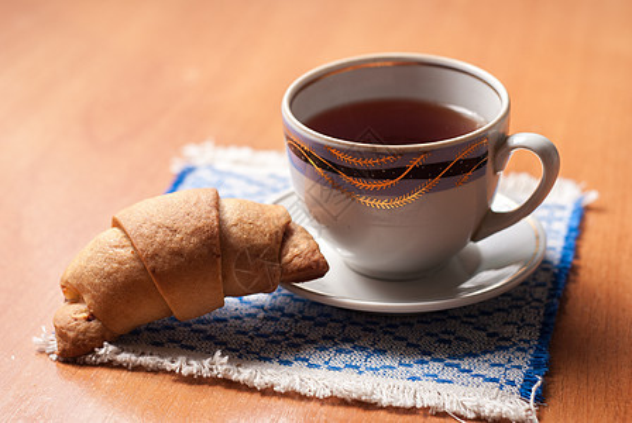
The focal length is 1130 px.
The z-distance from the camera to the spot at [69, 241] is 0.501 meters.
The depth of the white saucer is 0.449 meters.
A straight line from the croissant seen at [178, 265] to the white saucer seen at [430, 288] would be 0.102 meters long.
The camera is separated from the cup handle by 0.450 meters.
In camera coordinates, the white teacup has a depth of 0.422 meters.
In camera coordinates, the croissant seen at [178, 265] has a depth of 0.416 meters.
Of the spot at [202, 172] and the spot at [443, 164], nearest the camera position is the spot at [443, 164].
